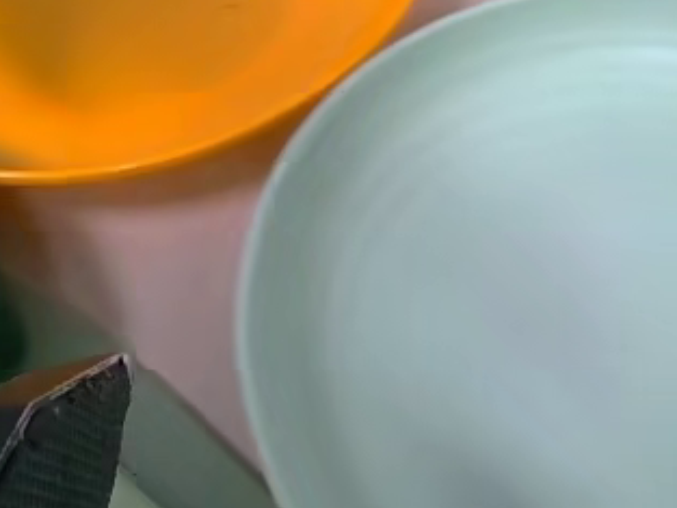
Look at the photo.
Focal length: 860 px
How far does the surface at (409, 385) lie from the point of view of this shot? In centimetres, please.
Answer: 17.9
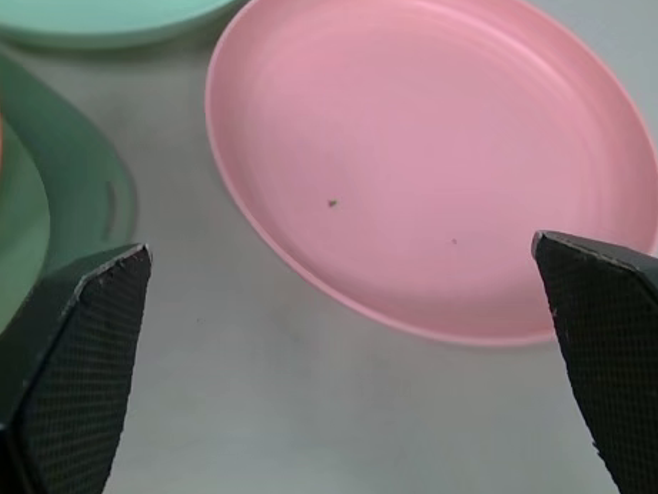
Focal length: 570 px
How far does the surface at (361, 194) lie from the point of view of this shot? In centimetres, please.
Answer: 22.3
